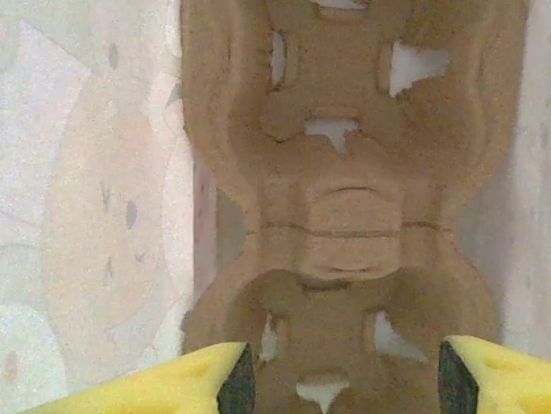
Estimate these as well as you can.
Check the distance from my fingertips to the brown cup carrier near (349,249).
7.4 cm

